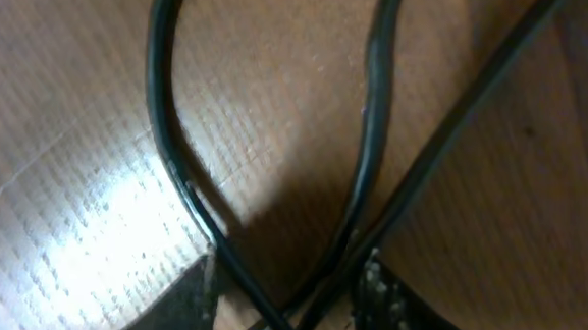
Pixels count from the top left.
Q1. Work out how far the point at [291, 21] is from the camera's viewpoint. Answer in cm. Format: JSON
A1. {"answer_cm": 8.6}

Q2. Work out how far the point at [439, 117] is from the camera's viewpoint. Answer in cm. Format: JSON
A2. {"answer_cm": 9.1}

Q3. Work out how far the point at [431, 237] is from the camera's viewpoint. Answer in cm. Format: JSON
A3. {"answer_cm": 9.8}

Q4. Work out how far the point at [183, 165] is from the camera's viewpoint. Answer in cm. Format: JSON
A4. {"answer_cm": 9.3}

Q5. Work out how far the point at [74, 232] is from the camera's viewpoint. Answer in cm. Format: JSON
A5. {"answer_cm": 9.8}

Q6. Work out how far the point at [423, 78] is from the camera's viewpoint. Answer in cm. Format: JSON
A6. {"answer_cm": 8.9}

